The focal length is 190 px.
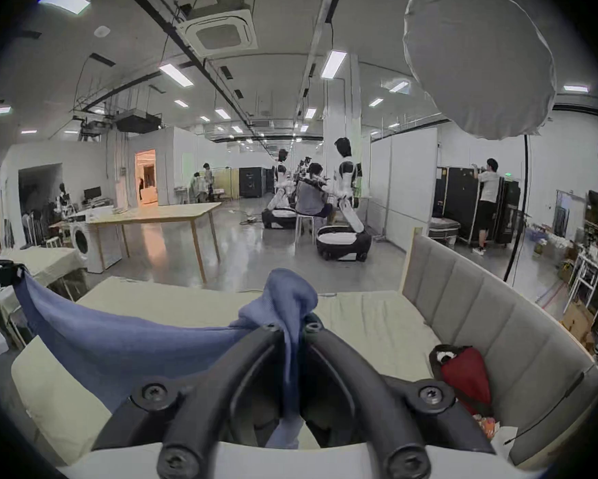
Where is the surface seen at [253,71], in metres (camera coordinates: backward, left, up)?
(-4.664, 1.485, 5.473)

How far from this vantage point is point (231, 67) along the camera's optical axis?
4.305 metres

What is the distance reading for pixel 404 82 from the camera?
463.3 cm

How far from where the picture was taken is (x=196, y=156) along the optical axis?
6250 millimetres

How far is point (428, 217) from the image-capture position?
2.078 meters

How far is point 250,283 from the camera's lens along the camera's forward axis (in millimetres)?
1932

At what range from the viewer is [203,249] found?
280.5 cm

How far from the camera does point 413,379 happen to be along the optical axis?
0.466 meters

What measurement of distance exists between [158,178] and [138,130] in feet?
6.566

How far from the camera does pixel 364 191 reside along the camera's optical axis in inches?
148.06

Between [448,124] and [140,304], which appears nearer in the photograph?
[140,304]

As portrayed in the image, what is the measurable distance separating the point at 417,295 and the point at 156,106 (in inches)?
341.72

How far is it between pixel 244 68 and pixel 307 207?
18.281ft

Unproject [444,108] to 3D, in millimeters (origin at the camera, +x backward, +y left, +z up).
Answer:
(-663, -764, 671)

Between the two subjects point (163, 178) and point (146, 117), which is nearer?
point (146, 117)

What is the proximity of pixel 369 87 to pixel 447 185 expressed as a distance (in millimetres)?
4533

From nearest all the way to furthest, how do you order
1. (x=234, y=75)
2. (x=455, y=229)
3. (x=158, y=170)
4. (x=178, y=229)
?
(x=455, y=229) → (x=178, y=229) → (x=234, y=75) → (x=158, y=170)

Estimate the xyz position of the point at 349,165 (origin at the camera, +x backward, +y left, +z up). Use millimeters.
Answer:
(-2039, -573, 824)

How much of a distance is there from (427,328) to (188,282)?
2.122 m

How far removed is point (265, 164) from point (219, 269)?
18.614 ft

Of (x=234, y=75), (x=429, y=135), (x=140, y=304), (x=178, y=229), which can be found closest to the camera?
(x=140, y=304)

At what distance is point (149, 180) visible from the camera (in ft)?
18.498

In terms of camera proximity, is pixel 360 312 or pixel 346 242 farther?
pixel 346 242
